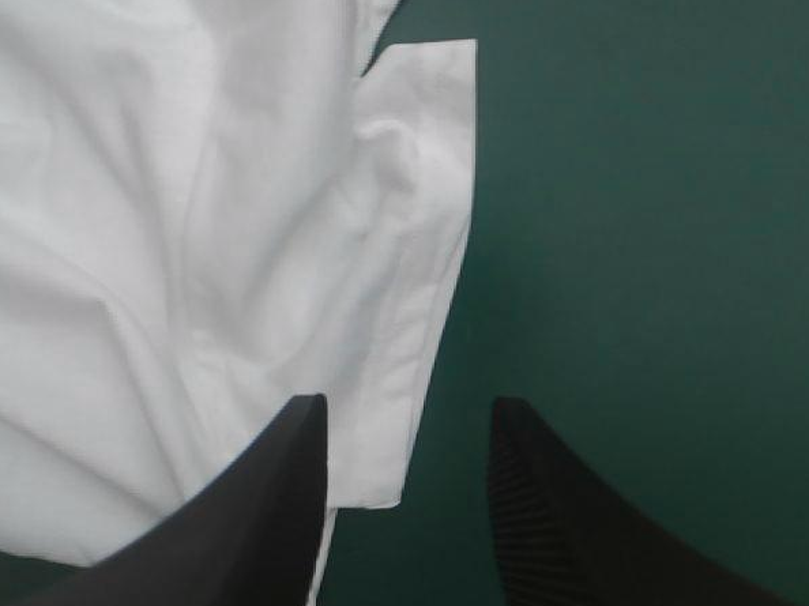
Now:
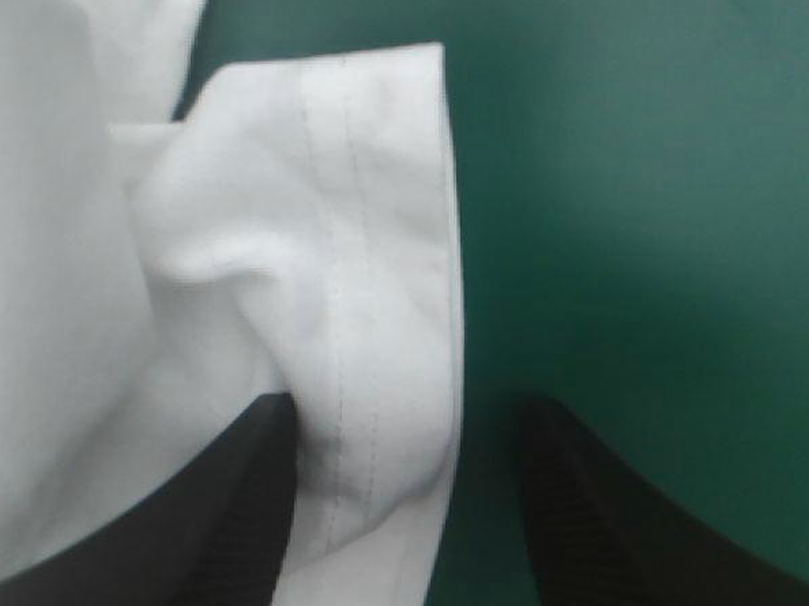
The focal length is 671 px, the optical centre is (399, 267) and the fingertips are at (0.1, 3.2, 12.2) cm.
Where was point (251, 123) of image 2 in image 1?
[405, 67]
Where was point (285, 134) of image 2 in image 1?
[412, 70]
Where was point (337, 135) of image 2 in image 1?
[432, 71]
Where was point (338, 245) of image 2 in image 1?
[425, 127]
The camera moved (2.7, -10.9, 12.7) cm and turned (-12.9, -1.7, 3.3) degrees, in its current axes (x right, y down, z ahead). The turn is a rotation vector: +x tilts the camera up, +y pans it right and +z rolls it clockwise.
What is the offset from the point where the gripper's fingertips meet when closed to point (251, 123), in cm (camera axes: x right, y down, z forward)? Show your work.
In image 1: (405, 67)
Lens distortion: small
With the camera's turn undone = (405, 67) rotated by (12.9, 1.7, -3.3) degrees = (409, -113)
Shift in y = -113 - 123 = -236 px
Pixels from centre = -113 - 267 = -380 px
Depth = (focal length × move down - pixels from centre × move ahead) / shift = (671 × (-10.9) - (-380) × 12.7) / (-236) = (-7313.9 - (-4826)) / (-236) = -2487.9 / (-236) = 10.5 cm
Right of the camera = (x - centre x) × depth / focal length = (251 - 399) × 10.5 / 671 = -2.3 cm
Down from the camera = (y - centre y) × depth / focal length = (123 - 267) × 10.5 / 671 = -2.3 cm
From the fingertips = (right, down, depth) - fingertips = (-2.3, -2.3, 10.5) - (0.1, 3.2, 12.2) = (-2.4, -5.5, -1.7) cm
Between the fingers? no
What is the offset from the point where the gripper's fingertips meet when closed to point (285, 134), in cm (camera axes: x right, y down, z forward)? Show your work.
In image 1: (412, 70)
Lens distortion: small
With the camera's turn undone = (412, 70) rotated by (12.9, 1.7, -3.3) degrees = (417, -110)
Shift in y = -110 - 134 = -244 px
Pixels from centre = -110 - 267 = -377 px
Depth = (focal length × move down - pixels from centre × move ahead) / shift = (671 × (-10.9) - (-377) × 12.7) / (-244) = (-7313.9 - (-4787.9)) / (-244) = -2526 / (-244) = 10.4 cm
Right of the camera = (x - centre x) × depth / focal length = (285 - 399) × 10.4 / 671 = -1.8 cm
Down from the camera = (y - centre y) × depth / focal length = (134 - 267) × 10.4 / 671 = -2.1 cm
From the fingertips = (right, down, depth) - fingertips = (-1.8, -2.1, 10.4) - (0.1, 3.2, 12.2) = (-1.9, -5.3, -1.8) cm
Between the fingers? no
